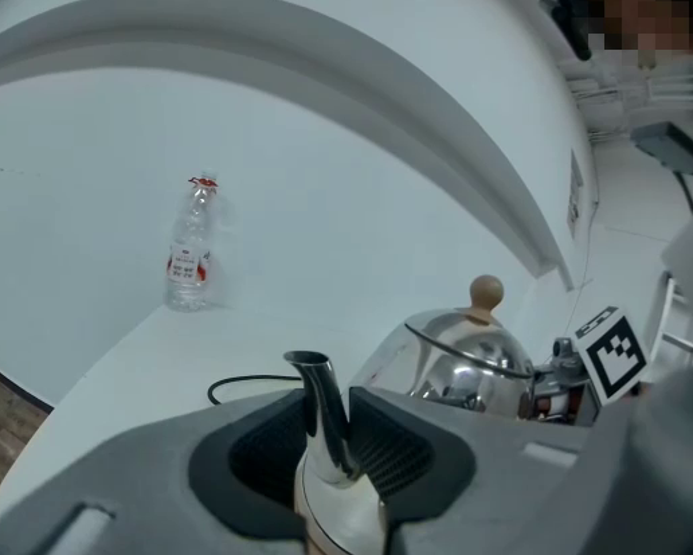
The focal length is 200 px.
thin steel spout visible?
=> Yes.
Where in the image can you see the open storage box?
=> I can't see the open storage box here.
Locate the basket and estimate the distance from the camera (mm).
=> I can't see the basket here.
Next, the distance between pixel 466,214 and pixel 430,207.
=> Somewhere around 199mm.
